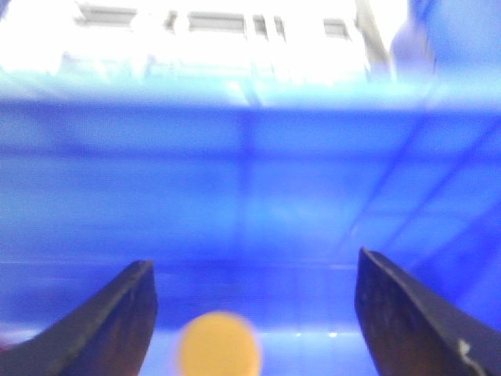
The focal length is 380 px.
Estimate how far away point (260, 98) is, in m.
0.140
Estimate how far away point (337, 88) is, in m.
0.143
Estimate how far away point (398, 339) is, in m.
0.090
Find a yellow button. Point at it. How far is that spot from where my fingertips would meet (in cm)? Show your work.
Where the fingertips would meet: at (255, 284), depth ≈ 11.7 cm
Yellow button: at (218, 346), depth ≈ 17.3 cm
Forward = object depth - fingertip depth = 17.3 - 11.7 = 5.6 cm
Right of the fingertips ≈ -1.6 cm
Down from the fingertips ≈ 4.3 cm
Distance = √(forward² + right² + down²) = √(5.6² + (-1.6)² + 4.3²) = 7.2 cm
